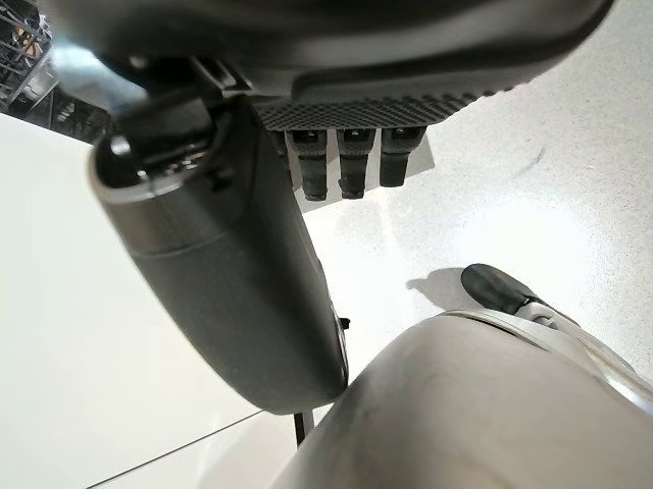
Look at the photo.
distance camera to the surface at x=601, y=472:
3.2 in
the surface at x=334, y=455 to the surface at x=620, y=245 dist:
24.8 in
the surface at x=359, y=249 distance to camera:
27.4 in
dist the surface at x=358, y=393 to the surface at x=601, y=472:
2.7 in
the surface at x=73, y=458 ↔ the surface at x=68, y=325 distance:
5.8 in
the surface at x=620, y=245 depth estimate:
19.4 in
